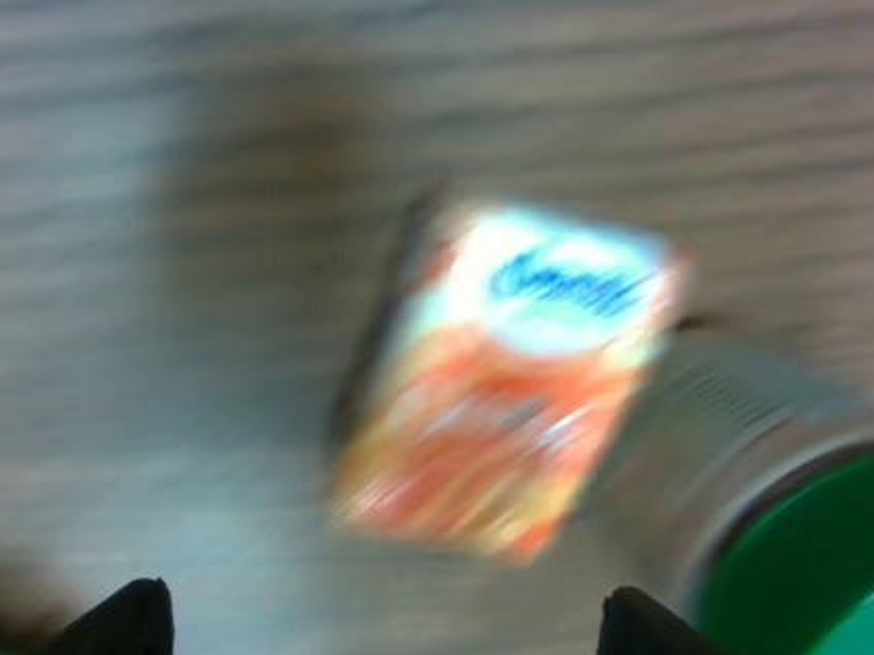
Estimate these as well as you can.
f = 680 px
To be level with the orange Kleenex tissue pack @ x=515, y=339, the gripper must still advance 50 mm.
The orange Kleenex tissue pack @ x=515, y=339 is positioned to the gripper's right.
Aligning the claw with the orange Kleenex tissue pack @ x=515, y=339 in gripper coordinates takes 24 mm right and 22 mm up.
